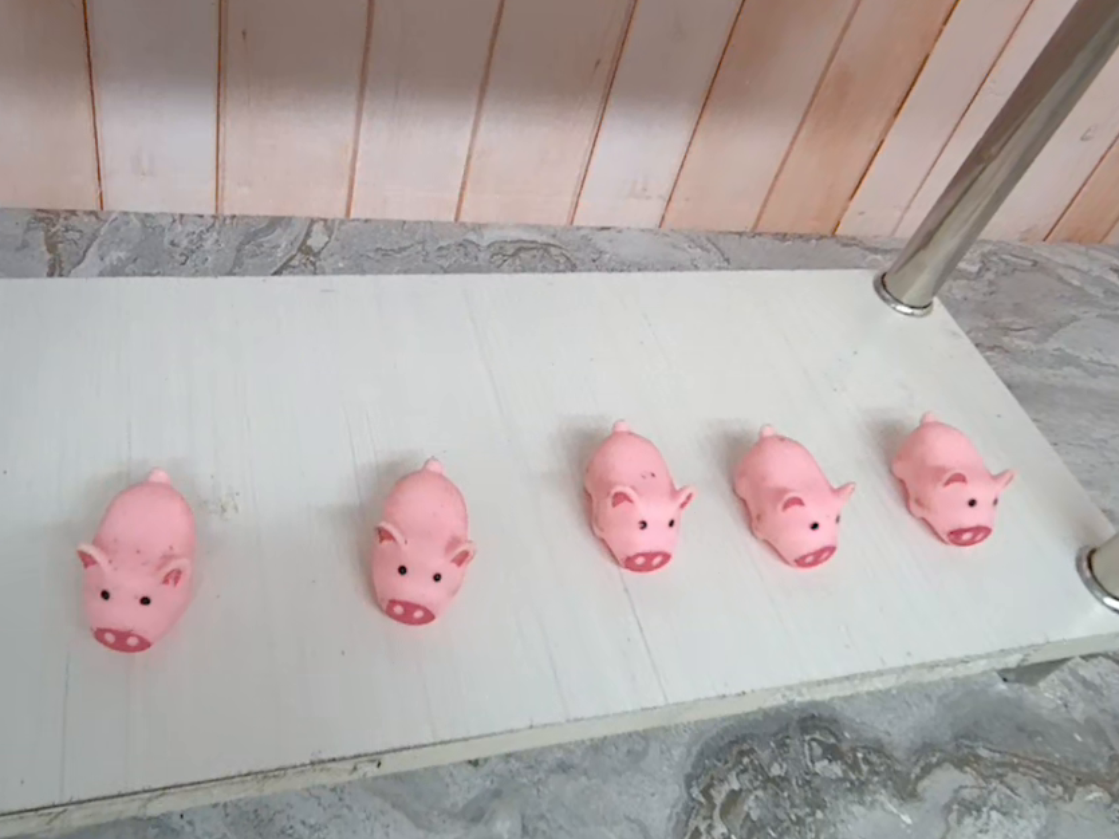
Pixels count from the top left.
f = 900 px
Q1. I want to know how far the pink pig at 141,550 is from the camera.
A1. Roughly 10.4 inches

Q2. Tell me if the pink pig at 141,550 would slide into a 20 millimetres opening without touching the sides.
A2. No

